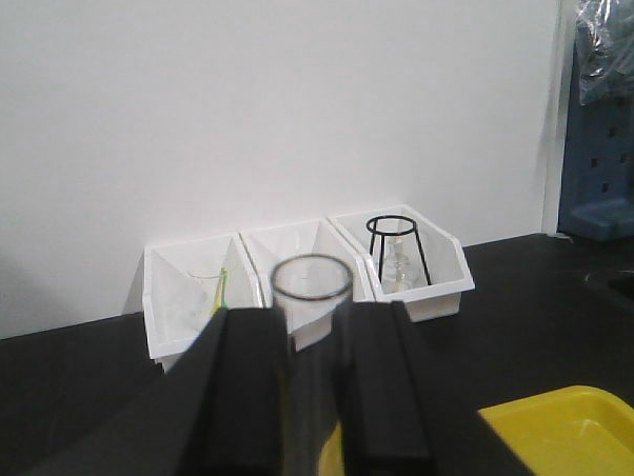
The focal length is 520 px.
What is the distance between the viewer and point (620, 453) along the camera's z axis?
0.557 metres

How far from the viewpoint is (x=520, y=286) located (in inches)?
34.86

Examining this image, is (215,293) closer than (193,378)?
No

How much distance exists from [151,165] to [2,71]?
23.1 cm

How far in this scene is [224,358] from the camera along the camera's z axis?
97 mm

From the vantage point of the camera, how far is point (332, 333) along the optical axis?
10.7 cm

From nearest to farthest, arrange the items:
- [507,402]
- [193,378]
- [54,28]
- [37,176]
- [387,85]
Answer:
1. [193,378]
2. [507,402]
3. [54,28]
4. [37,176]
5. [387,85]

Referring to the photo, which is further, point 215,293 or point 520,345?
point 215,293

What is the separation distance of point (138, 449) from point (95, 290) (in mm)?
849

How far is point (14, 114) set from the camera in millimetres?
720

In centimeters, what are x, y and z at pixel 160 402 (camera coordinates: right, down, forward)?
(-2.4, 2.5, 8.1)

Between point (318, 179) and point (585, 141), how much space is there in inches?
20.69

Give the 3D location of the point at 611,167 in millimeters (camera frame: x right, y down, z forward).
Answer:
(584, -140, 1048)

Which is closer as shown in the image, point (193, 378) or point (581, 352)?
point (193, 378)

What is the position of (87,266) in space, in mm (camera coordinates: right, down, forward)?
(-364, 46, 830)

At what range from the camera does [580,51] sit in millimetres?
900

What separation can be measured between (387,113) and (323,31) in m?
0.177

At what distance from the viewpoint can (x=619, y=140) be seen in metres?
1.028

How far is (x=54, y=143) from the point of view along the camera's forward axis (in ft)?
2.460

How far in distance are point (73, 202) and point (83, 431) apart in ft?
1.110

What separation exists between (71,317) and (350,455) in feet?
2.856

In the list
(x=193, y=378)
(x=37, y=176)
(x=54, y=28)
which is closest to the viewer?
(x=193, y=378)

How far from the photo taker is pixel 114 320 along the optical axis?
86.1 cm
